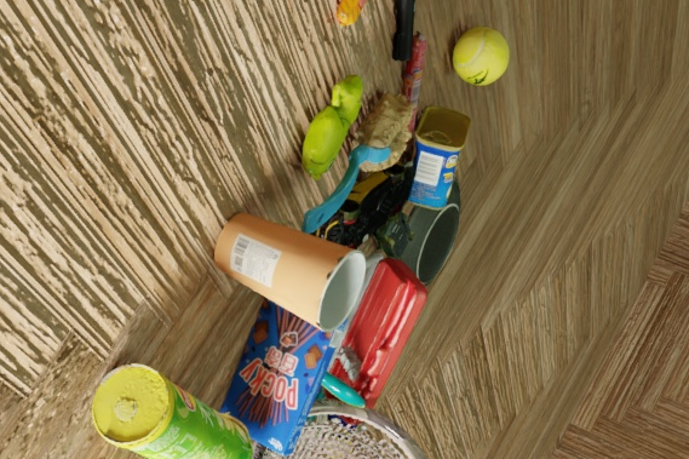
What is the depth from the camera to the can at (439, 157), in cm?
128.1
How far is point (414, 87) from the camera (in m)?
1.205
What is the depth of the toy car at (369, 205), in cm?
120.6
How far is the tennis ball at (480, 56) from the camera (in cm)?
128.5
